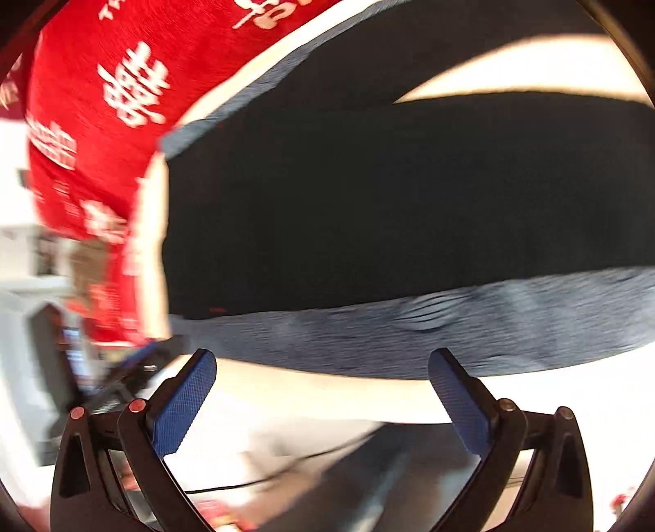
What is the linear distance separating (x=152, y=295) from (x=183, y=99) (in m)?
0.44

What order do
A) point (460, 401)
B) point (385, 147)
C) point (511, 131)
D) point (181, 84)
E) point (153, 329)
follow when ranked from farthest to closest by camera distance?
point (153, 329)
point (181, 84)
point (385, 147)
point (511, 131)
point (460, 401)

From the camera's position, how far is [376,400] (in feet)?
0.67

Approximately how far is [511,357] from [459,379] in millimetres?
94

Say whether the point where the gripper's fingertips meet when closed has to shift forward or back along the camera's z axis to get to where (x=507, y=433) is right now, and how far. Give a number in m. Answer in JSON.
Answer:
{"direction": "back", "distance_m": 0.080}

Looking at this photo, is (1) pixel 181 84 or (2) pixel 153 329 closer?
(1) pixel 181 84

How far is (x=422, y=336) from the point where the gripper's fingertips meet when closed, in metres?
0.08

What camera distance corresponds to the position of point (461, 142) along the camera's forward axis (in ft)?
0.49

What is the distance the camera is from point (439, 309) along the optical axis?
0.16 metres

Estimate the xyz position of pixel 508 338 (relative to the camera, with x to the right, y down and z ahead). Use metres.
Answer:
(0.124, 0.040, 0.132)

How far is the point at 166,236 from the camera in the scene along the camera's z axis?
0.43m

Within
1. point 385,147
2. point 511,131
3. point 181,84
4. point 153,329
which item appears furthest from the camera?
point 153,329

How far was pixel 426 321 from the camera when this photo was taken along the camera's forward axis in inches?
6.63

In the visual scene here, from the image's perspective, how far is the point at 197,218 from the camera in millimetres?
351

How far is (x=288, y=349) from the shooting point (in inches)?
10.00

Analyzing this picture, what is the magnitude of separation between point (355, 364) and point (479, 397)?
147 mm

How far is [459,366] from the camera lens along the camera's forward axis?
0.09 meters

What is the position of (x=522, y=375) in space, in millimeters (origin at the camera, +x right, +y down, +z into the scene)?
(141, 69, 127)

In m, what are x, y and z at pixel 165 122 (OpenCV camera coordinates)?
(-0.320, -0.316, 0.371)

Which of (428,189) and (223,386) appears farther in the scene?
(223,386)

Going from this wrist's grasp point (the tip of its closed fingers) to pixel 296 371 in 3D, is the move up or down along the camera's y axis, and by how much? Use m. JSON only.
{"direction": "down", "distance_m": 0.062}

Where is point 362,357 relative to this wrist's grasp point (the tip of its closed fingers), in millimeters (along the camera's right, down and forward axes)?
(33, 30, 74)

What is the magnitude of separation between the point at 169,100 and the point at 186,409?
1.663 ft

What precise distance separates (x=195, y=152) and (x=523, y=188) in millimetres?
479

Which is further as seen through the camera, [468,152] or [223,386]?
[223,386]

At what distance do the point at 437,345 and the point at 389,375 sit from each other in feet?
0.16

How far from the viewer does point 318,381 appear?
239 mm
